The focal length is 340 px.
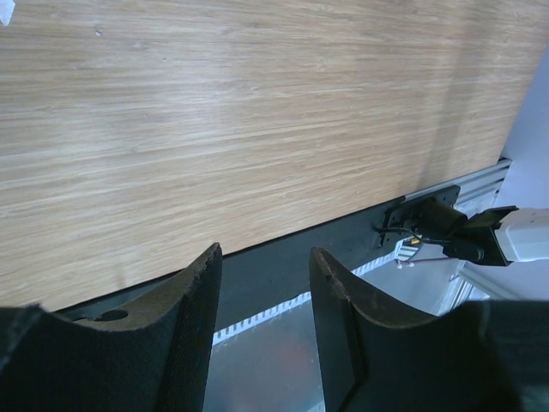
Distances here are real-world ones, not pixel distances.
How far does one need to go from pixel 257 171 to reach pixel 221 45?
4.76 inches

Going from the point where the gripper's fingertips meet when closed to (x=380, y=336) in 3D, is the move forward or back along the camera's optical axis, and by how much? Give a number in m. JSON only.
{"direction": "back", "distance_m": 0.095}

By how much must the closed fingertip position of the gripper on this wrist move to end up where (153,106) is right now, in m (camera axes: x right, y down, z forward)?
(-0.089, -0.094, 0.103)

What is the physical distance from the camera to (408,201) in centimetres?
53.2

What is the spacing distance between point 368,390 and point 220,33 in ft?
0.859

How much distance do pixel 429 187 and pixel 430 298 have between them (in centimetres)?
35.5

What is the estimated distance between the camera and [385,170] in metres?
0.466

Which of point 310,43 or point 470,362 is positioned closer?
point 470,362

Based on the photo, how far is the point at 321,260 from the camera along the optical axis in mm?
119

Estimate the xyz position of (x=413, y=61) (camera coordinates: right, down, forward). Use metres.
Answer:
(0.165, -0.174, 0.398)

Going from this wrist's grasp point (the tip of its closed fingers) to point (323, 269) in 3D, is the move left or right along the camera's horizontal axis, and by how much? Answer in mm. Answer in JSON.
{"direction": "right", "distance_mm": 19}

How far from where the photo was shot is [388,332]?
5.0cm

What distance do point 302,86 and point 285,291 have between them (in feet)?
0.853

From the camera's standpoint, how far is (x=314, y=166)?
381 millimetres

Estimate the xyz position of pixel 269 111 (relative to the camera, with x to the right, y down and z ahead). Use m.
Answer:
(-0.005, -0.090, 0.314)

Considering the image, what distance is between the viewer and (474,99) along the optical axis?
0.517m

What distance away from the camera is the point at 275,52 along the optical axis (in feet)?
0.954

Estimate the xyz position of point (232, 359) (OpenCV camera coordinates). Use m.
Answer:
(-0.058, 0.202, 0.448)

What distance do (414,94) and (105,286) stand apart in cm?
41.3

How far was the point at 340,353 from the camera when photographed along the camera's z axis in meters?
0.082

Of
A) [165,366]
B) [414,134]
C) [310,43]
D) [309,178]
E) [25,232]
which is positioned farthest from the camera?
[414,134]

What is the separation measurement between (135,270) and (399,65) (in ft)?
1.180

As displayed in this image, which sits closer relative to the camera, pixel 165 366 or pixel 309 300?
pixel 165 366

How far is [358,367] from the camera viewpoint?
0.068 m

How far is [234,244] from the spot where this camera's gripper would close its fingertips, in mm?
220

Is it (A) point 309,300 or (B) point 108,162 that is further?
(A) point 309,300

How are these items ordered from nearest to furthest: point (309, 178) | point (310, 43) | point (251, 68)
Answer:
1. point (251, 68)
2. point (310, 43)
3. point (309, 178)
